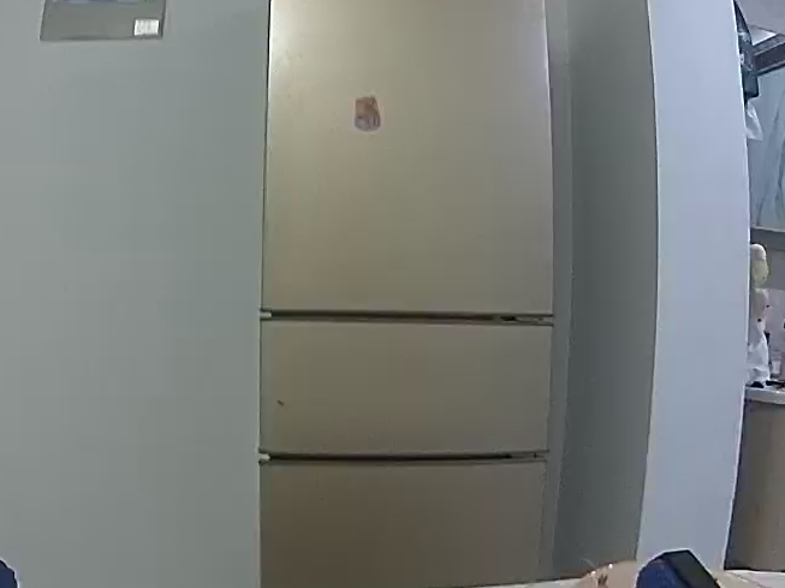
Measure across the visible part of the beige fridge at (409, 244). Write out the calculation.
Actual span ≈ 50.6 cm
Opposite edges: (264, 241), (550, 248)
Apparent span = sqrt((550 - 264)^2 + (248 - 241)^2) = 286 px
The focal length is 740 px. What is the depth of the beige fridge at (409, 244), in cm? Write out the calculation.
Distance = focal length * actual span / apparent span = 740 * 50.6 / 286 = 130.9 cm
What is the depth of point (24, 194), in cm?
168.9
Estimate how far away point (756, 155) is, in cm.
181.6
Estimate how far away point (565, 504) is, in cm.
178.0
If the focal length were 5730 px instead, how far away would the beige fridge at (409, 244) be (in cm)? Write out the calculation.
Distance = focal length * actual span / apparent span = 5730 * 50.6 / 286 = 1013.8 cm
